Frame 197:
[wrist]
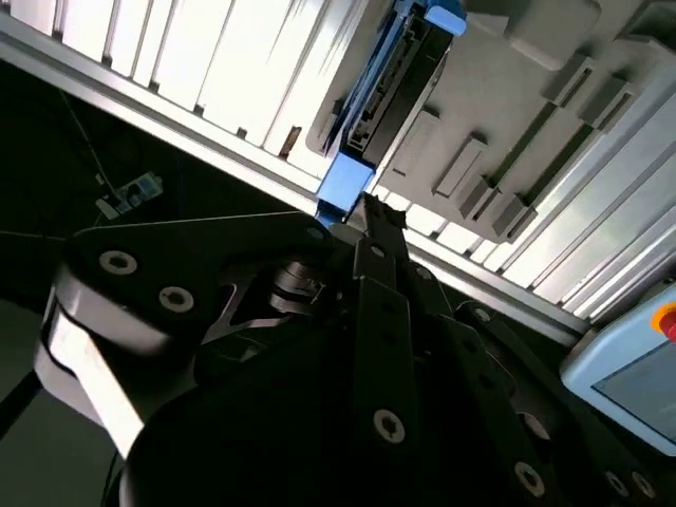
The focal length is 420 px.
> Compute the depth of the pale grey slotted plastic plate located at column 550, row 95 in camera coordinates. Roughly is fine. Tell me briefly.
Roughly 31 centimetres.
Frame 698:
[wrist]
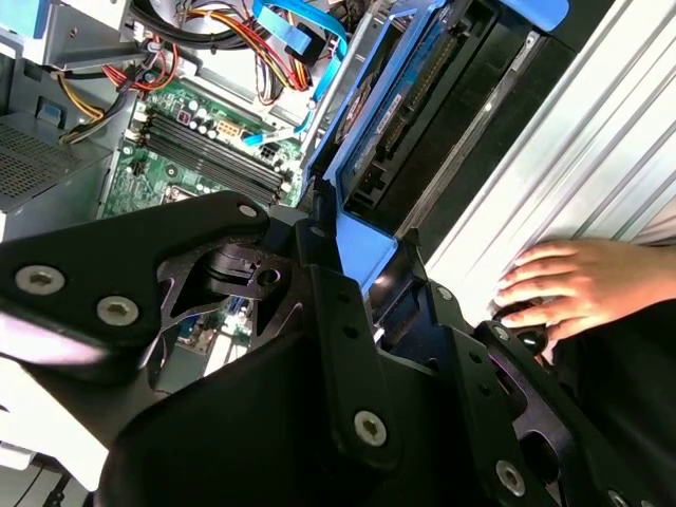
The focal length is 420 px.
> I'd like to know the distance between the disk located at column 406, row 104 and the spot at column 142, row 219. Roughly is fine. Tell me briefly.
9 centimetres
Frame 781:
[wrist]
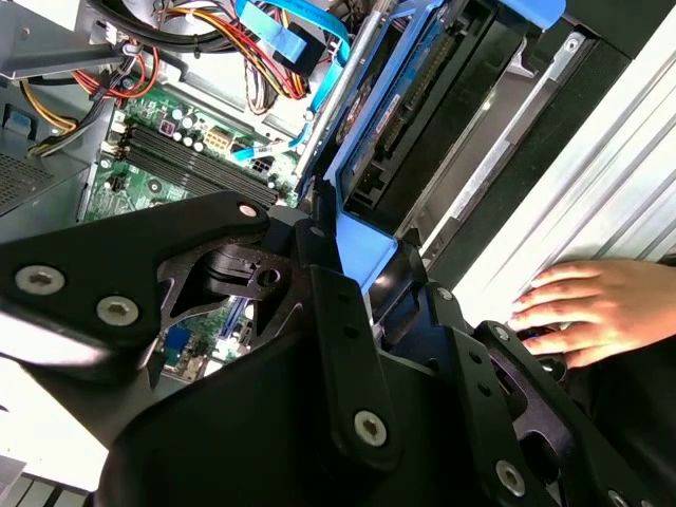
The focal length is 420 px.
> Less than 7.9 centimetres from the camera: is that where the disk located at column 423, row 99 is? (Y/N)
N.
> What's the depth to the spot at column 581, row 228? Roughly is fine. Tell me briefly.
Somewhere near 41 centimetres.
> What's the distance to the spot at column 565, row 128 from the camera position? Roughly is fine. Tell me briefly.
19 centimetres from the camera.
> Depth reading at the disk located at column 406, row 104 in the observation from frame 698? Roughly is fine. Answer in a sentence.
That's 13 centimetres.
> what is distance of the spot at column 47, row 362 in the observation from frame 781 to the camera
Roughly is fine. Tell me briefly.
Close to 6 centimetres.
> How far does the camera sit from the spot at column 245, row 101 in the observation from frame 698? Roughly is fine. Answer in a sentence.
It's roughly 38 centimetres from the lens.
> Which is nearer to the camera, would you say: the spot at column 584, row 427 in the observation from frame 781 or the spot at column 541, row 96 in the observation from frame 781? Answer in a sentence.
I'd say the spot at column 584, row 427 in the observation from frame 781.
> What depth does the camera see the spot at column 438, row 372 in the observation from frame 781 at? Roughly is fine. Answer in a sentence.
That's 9 centimetres.
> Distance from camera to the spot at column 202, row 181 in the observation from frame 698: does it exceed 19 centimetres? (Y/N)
Y.
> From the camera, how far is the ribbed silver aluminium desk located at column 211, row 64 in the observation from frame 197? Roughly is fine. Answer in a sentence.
The depth is 33 centimetres.
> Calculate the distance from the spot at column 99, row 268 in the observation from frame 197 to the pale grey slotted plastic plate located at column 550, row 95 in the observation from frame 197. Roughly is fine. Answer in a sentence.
I'd say 33 centimetres.
